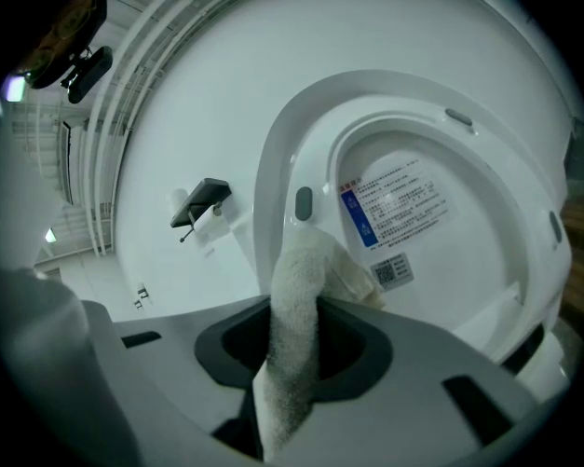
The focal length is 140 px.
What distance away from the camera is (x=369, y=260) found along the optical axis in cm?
16.7

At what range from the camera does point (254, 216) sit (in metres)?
0.164

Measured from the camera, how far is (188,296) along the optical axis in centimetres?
68.8

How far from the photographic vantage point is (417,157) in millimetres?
140

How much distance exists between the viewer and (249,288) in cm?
41.9

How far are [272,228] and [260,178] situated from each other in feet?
0.228

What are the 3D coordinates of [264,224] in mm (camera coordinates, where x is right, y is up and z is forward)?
(-34, 12, 173)

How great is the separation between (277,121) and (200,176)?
0.452 m

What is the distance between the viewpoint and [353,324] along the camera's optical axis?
6.3 centimetres

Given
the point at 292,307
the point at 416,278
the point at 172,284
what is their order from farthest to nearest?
1. the point at 172,284
2. the point at 416,278
3. the point at 292,307

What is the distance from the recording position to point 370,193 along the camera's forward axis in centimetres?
16.9

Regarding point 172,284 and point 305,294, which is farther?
point 172,284

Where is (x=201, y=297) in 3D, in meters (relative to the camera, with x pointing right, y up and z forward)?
(-0.474, -0.341, 0.633)

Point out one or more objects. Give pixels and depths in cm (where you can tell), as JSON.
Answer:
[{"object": "white terry cloth", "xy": [298, 292], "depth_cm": 8.6}, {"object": "seat ring", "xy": [317, 160]}]

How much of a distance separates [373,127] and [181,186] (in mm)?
736

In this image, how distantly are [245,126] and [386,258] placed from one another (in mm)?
518

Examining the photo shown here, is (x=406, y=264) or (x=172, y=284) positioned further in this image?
(x=172, y=284)

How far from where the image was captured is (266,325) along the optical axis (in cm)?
8.7
